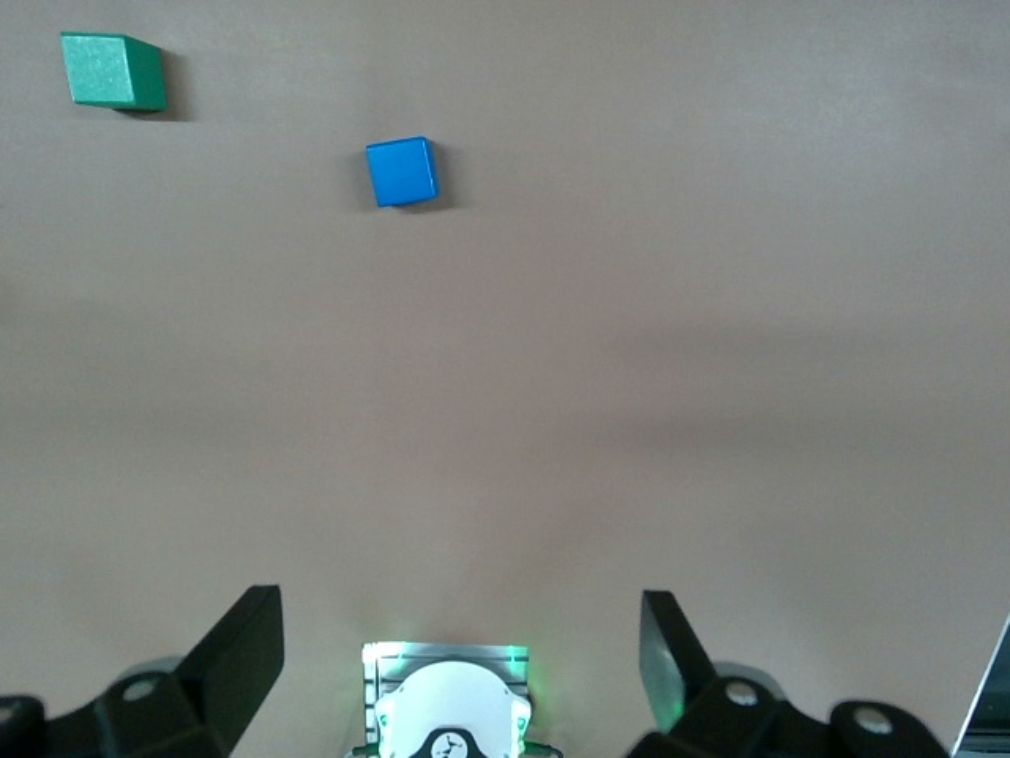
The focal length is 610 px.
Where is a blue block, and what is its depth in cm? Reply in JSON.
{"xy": [401, 171], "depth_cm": 49.8}
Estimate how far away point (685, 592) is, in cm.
69.2
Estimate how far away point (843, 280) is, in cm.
58.2
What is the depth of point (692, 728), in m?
0.096
